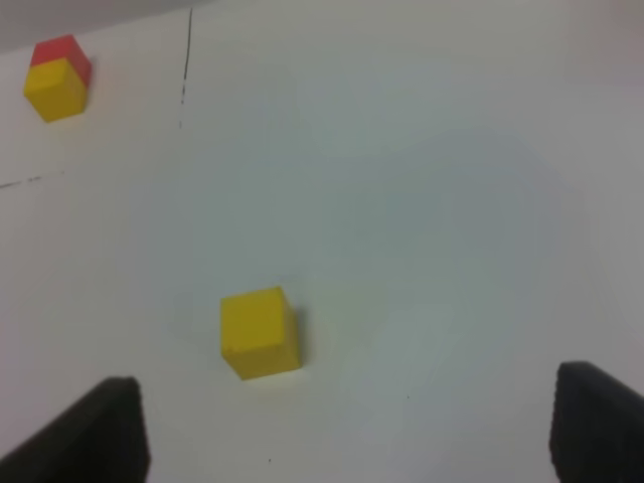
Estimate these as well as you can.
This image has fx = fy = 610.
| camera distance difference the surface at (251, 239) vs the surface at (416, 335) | 7cm |
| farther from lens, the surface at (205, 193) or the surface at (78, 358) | the surface at (205, 193) |
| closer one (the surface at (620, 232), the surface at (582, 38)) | the surface at (620, 232) |
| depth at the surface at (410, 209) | 47cm |
